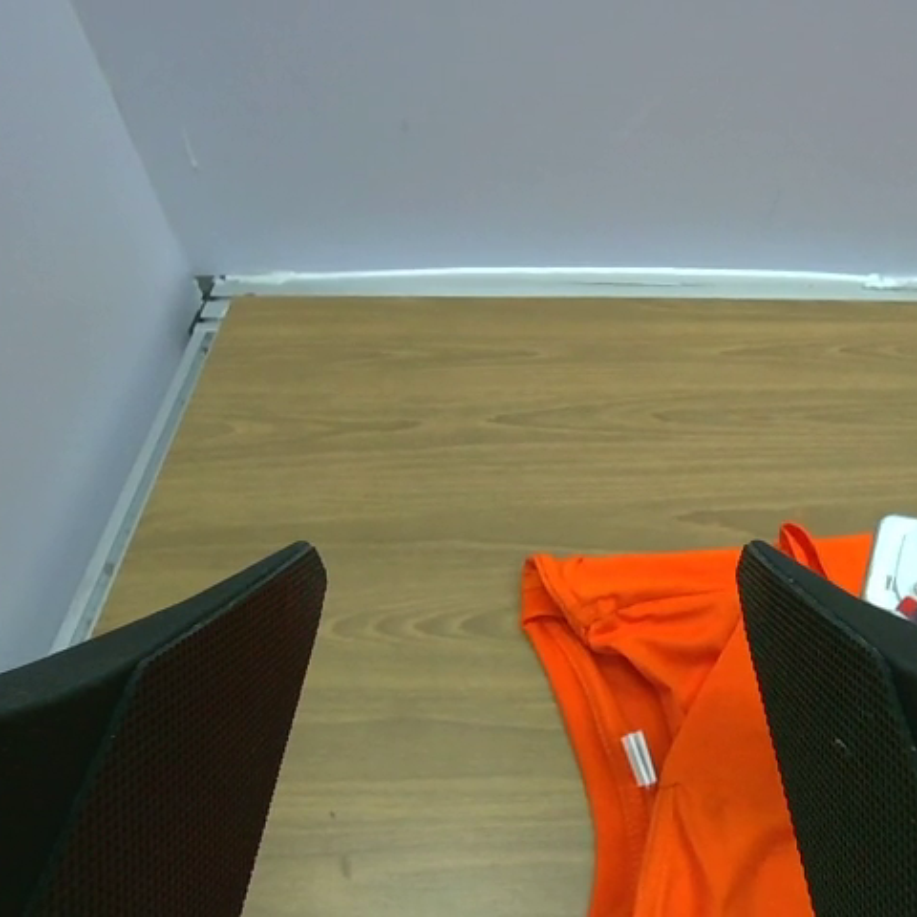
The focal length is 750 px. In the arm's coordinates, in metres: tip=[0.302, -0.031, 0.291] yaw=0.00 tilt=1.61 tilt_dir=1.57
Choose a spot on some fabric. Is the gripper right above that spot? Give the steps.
Fabric: at (635, 635)
Spot straight below the gripper: (535, 884)
Error right in the picture ≈ 0.056 m
Error up in the picture ≈ 0.127 m
Picture right, in the arm's axes = (cos(yaw), sin(yaw)) = (cos(0.00), sin(0.00)) = (1.000, 0.000)
Picture up, in the arm's axes = (-sin(yaw), cos(yaw)) = (0.000, 1.000)
Move = error right × picture right + error up × picture up = 0.056 × (1.000, 0.000) + 0.127 × (0.000, 1.000) = (0.056, 0.127) m
Target = tip + move = (0.302, -0.031) + (0.056, 0.127) = (0.358, 0.096) m
Distance to move = √(0.056² + 0.127²) = 0.139 m
Lined up (within 0.02 m)? 0.139 ≥ 0.02, so no
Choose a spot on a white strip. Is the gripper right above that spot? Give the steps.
White strip: at (79, 621)
Spot straight below the gripper: (535, 884)
Error right in the picture ≈ -0.293 m
Error up in the picture ≈ 0.152 m
Picture right, in the arm's axes = (cos(yaw), sin(yaw)) = (cos(0.00), sin(0.00)) = (1.000, 0.000)
Picture up, in the arm's axes = (-sin(yaw), cos(yaw)) = (0.000, 1.000)
Move = error right × picture right + error up × picture up = -0.293 × (1.000, 0.000) + 0.152 × (0.000, 1.000) = (-0.293, 0.152) m
Target = tip + move = (0.302, -0.031) + (-0.293, 0.152) = (0.009, 0.121) m
Distance to move = √((-0.293)² + 0.152²) = 0.330 m
Lined up (within 0.02 m)? 0.330 ≥ 0.02, so no
